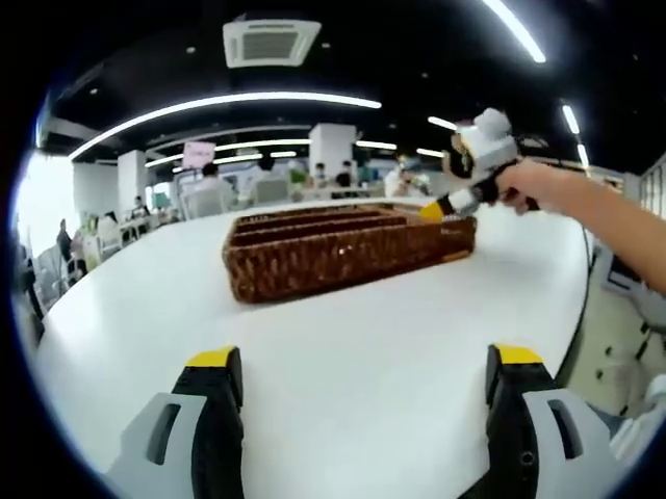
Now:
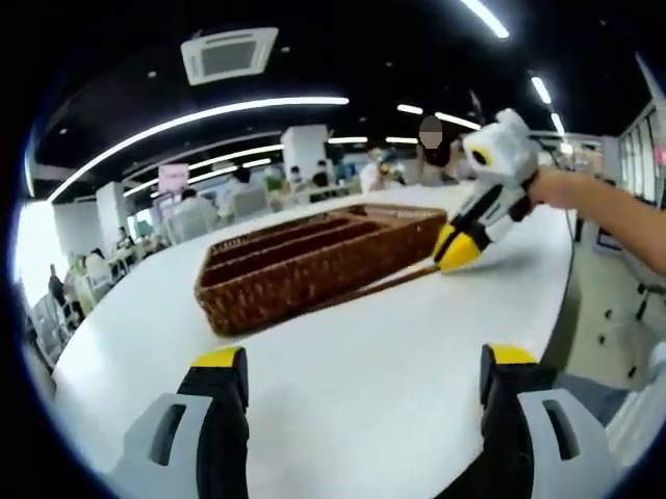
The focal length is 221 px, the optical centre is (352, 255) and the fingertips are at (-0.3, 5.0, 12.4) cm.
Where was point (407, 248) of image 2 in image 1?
[439, 246]
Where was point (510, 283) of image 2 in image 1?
[524, 290]
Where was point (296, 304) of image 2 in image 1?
[327, 281]
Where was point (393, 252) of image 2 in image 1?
[428, 246]
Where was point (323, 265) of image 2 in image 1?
[360, 247]
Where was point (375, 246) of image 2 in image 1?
[412, 237]
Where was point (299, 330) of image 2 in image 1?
[322, 308]
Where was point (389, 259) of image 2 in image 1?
[423, 253]
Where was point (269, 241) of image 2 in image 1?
[299, 220]
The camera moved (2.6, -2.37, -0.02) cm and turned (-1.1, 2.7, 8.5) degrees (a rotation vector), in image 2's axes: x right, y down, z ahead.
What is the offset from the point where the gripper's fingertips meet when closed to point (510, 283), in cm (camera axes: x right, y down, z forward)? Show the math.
Same point in image 1: (524, 290)
Lens distortion: too large to triangulate
Depth by eye ≈ 19.4 cm
Right of the camera ≈ 17.1 cm
Down from the camera ≈ 3.0 cm
Offset = (right, down, depth) - fingertips = (17.1, 3.0, 19.4) - (-0.3, 5.0, 12.4) = (17.4, -2.0, 7.0) cm
Between the fingers? no
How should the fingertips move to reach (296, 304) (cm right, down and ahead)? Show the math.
Same point in image 1: (327, 281)
Lens distortion: too large to triangulate
Depth by eye ≈ 21.1 cm
Right of the camera ≈ -5.7 cm
Down from the camera ≈ 4.8 cm
Offset = (right, down, depth) - fingertips = (-5.7, 4.8, 21.1) - (-0.3, 5.0, 12.4) = (-5.4, -0.2, 8.7) cm
Between the fingers? no
